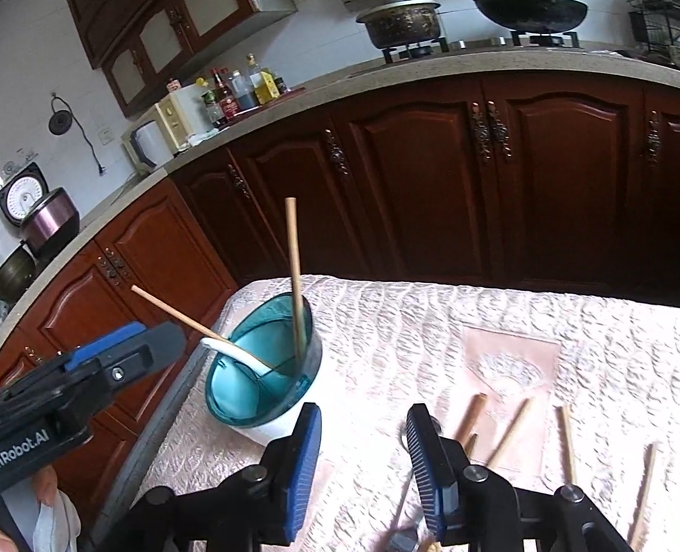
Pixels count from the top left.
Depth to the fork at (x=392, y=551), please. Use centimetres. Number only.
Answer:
19.7
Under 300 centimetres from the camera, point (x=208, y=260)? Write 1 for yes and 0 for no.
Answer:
1
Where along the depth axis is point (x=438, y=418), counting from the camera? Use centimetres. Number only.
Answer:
28.4
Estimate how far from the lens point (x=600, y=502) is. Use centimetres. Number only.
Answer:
15.3
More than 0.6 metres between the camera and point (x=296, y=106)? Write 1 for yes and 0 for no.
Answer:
1
